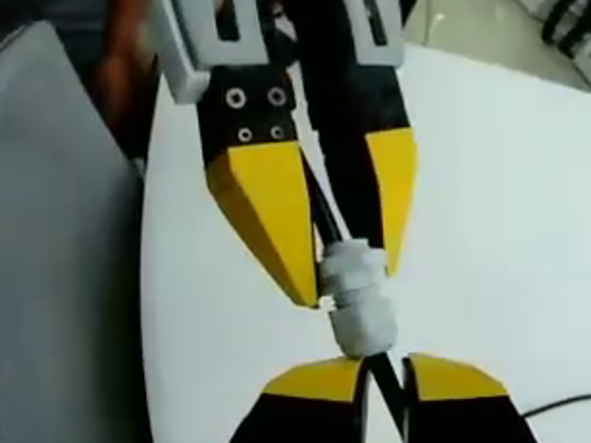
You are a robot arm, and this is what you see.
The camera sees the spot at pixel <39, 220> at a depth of 0.254 meters.
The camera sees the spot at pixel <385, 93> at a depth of 0.130 meters.
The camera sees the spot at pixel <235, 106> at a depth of 0.105 meters.
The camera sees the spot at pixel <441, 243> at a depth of 0.414 meters.
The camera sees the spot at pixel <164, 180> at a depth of 0.373 meters.
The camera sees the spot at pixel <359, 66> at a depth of 0.125 meters.
